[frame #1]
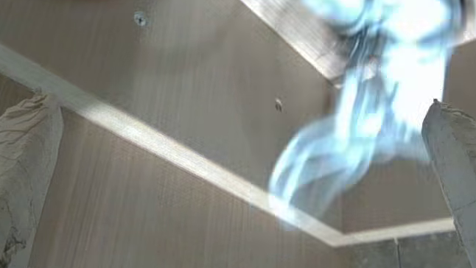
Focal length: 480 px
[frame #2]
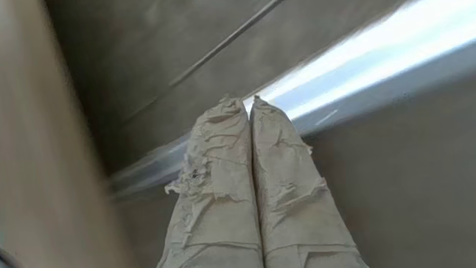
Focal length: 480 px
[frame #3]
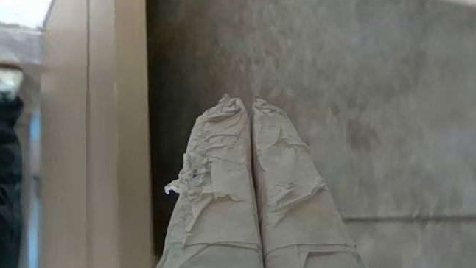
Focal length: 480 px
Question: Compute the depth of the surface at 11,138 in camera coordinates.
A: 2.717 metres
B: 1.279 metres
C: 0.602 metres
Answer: B

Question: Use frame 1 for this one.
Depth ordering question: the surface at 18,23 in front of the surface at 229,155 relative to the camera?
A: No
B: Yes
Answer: B

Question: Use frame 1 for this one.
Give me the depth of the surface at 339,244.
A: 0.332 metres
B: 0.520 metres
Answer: A

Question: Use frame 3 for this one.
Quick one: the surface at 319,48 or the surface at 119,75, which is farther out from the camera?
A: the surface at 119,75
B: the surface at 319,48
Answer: A

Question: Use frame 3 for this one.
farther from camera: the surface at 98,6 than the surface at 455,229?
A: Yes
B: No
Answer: A

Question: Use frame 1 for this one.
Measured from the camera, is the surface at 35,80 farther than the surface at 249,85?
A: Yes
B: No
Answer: B

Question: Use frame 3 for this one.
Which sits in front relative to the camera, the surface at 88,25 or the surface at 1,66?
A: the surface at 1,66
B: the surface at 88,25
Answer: B

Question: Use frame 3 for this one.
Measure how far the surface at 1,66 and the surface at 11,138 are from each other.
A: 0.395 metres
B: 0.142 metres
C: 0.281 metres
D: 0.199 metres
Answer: D

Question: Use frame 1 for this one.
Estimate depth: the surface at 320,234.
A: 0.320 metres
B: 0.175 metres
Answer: A

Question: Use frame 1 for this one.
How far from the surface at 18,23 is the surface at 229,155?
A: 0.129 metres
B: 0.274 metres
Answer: A

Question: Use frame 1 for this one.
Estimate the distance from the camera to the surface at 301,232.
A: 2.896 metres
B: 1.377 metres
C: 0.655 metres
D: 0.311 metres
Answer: D

